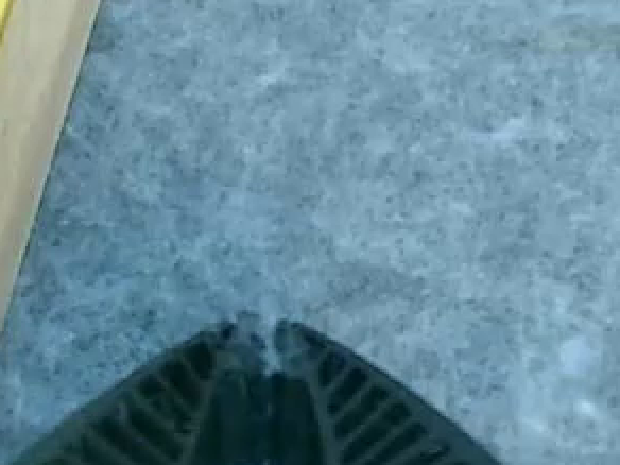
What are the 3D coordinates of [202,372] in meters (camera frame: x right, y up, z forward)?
(-0.013, -0.017, 0.117)

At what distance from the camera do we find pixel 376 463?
100 millimetres

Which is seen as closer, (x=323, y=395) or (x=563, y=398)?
(x=323, y=395)

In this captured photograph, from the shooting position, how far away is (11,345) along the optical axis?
139 mm

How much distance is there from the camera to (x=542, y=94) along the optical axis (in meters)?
0.14

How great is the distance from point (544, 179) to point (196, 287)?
0.05m

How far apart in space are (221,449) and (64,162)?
5.3cm

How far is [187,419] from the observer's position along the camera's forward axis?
0.358 ft

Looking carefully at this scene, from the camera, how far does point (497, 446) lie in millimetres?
136

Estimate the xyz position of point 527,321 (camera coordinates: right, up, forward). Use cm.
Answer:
(3.1, -1.3, 13.8)

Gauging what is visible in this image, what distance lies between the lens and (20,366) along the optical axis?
13.9cm

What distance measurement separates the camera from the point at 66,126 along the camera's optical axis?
143 millimetres

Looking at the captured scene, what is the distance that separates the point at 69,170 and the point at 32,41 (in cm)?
2.0

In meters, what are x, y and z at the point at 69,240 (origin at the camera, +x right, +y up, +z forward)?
(-0.035, -0.001, 0.141)

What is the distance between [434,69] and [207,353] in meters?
0.06

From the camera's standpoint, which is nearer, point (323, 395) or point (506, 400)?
point (323, 395)

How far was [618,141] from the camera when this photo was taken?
140mm

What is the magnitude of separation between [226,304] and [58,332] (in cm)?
2.4

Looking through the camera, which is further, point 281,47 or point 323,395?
point 281,47

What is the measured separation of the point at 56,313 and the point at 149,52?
0.04 meters

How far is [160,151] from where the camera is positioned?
142 millimetres
